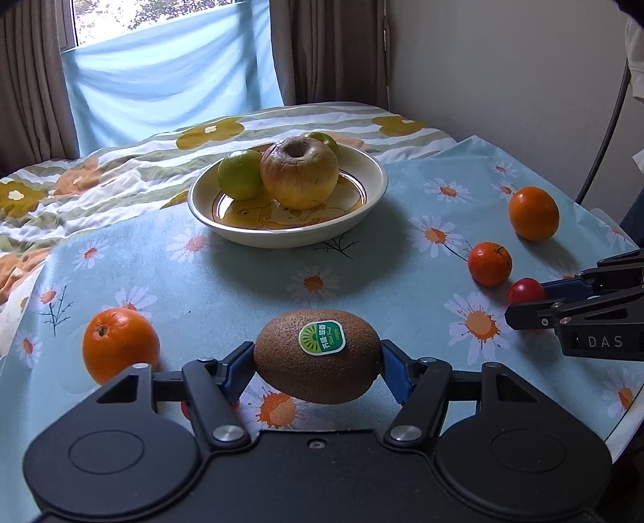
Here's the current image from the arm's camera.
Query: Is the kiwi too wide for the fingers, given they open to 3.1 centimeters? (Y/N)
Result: Y.
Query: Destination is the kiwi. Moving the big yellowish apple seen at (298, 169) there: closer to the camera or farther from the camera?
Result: closer
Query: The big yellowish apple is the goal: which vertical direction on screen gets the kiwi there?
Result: up
